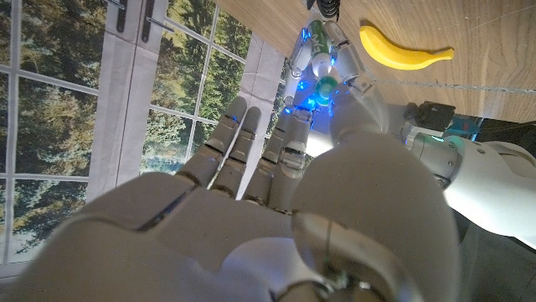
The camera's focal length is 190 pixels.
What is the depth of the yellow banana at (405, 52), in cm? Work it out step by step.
True size ≈ 15.1 cm
Endpoints: (360, 39), (435, 62)
Size in the image = √((435 − 360)² + (62 − 39)²) = 78 px
Depth = focal length × true size ÷ size in the image = 190 × 15.1 ÷ 78 = 36.8 cm
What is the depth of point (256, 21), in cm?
51.0
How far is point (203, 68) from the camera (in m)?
0.531
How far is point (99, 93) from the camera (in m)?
0.423
